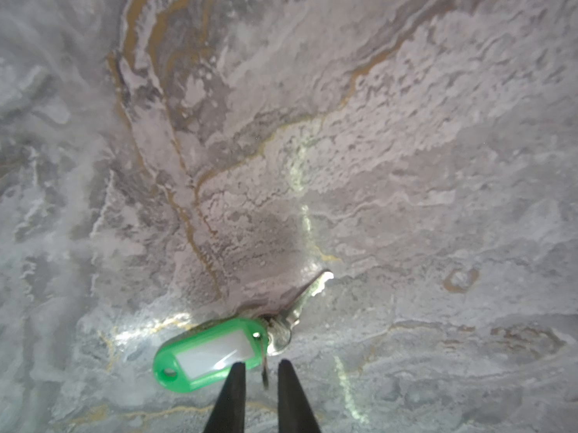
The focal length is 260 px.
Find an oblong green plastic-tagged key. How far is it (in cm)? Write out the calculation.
Position in the image: (194, 361)
Opposite edges: (153, 374), (266, 332)
Span in the image = sqrt((266 - 153)^2 + (374 - 332)^2) = 121 px
Actual span ≈ 4.9 cm
Depth = focal length * actual span / span in the image = 260 * 4.9 / 121 = 10.5 cm
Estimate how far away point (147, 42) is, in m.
0.075
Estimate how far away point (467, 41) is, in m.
0.082
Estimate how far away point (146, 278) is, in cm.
9.6
